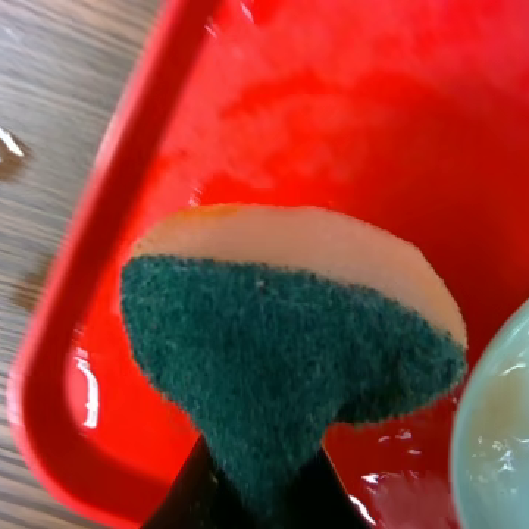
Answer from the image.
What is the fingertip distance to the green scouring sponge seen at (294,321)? 37 millimetres
